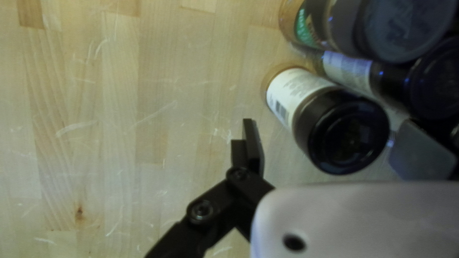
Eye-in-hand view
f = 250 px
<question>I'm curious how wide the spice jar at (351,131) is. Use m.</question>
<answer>That'd be about 0.044 metres.</answer>
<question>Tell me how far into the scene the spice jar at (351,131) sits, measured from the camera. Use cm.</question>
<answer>Looks like 12.9 centimetres.</answer>
